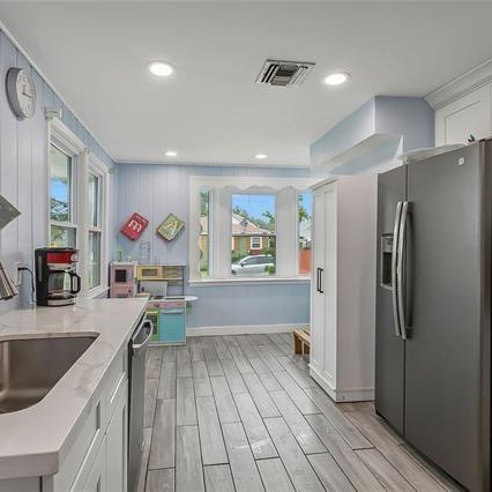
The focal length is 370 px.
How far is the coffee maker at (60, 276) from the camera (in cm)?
215.6
